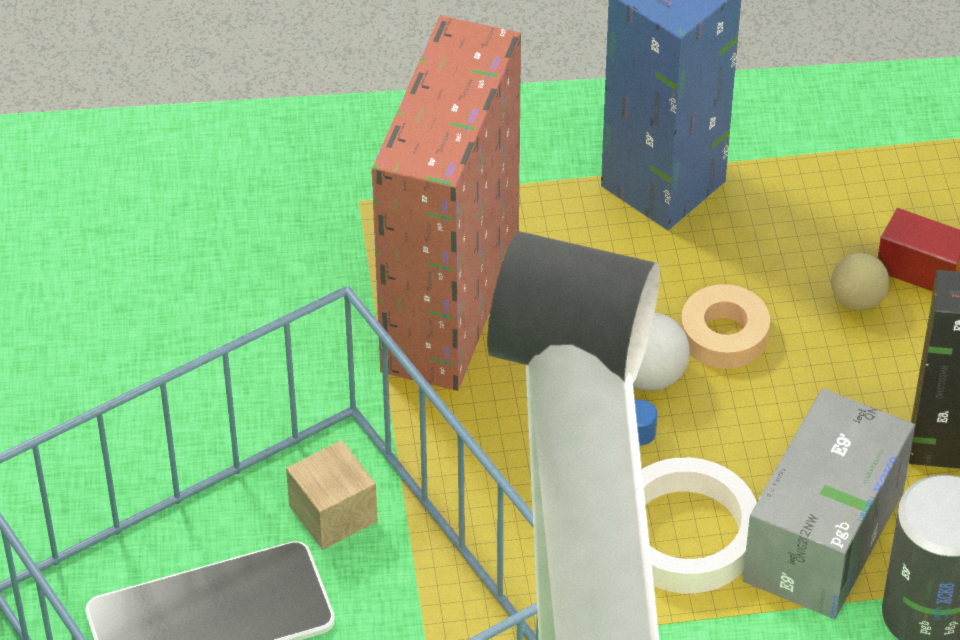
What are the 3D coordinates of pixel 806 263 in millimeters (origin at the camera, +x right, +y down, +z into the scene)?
(246, -43, 2367)

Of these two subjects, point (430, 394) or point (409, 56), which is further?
point (409, 56)

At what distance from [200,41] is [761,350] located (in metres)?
1.346

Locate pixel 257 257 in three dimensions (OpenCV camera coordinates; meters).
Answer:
(-0.168, -0.047, 2.373)

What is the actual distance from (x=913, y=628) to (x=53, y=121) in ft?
2.631

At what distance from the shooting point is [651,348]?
7.375 feet

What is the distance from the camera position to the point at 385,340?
213.9 cm

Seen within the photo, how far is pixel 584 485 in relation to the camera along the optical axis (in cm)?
148.1

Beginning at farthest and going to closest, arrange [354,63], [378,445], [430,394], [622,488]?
[354,63], [378,445], [430,394], [622,488]

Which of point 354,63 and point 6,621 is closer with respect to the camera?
point 6,621

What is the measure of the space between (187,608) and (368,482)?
152 mm

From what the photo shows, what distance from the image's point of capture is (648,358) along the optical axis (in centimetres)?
224.8

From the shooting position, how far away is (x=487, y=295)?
91.03 inches

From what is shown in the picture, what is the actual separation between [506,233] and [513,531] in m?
0.245

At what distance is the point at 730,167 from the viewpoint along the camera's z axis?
7.971 feet

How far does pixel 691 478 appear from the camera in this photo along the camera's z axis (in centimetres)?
221.9

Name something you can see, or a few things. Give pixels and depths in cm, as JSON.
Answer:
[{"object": "box", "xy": [448, 197], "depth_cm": 212.8}, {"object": "ball", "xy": [860, 281], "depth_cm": 230.6}]

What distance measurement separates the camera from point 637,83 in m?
2.299
